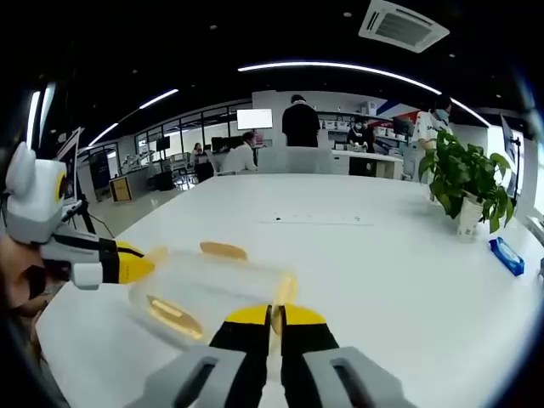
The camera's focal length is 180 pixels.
Query: Estimate the distance from the camera to the point at (x=257, y=94).
Result: around 12.0 ft
Query: Tell me how far into the scene the point at (x=159, y=97) sits, measured from the camera.
Result: around 9.0 ft
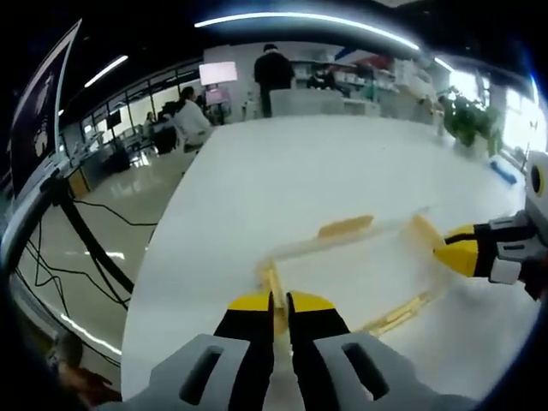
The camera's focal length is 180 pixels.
Query: Estimate the distance from the camera to the white table @ (x=283, y=180).
Result: around 1.0 ft
Query: Tell me how far into the scene the point at (x=313, y=90) sits, measured from the camera.
Result: around 2.8 ft
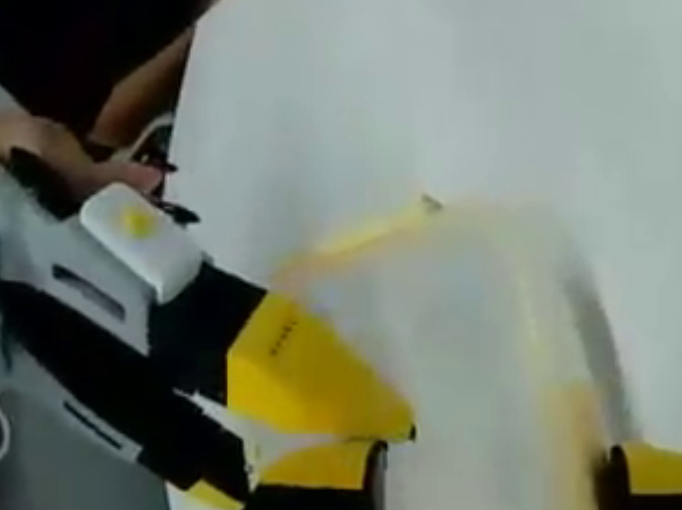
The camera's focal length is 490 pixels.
Query: Estimate the distance from the camera to the container @ (x=465, y=337).
Result: around 0.6 ft
Query: Tell me how far into the scene the point at (x=216, y=216) sits, measured from the camera.
Result: around 1.1 ft
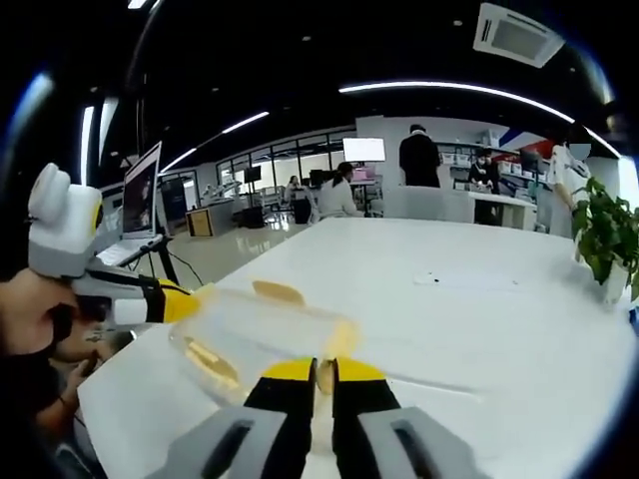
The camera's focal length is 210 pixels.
Query: Estimate the distance from the camera to the stand @ (x=169, y=267).
Result: around 1.9 ft
Query: Tell me how far into the scene the point at (x=305, y=209) sits, measured from the camera.
Result: around 12.7 ft
